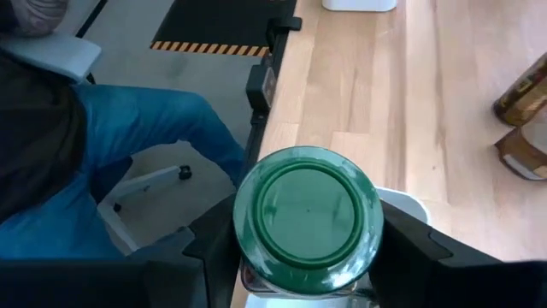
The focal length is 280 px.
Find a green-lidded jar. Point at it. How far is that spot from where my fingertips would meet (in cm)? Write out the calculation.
Where the fingertips would meet: pixel (301, 202), depth: about 10.9 cm
Green-lidded jar: pixel (308, 217), depth: about 7.6 cm
Forward = object depth - fingertip depth = 7.6 - 10.9 = -3.3 cm
Right of the fingertips: about -0.1 cm
Down from the fingertips: about -0.1 cm
Total distance = sqrt(forward^2 + right^2 + down^2) = sqrt((-3.3)^2 + (-0.1)^2 + (-0.1)^2) = 3.3 cm
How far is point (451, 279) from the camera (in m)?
0.055
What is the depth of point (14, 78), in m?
0.507
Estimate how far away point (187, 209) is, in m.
1.155
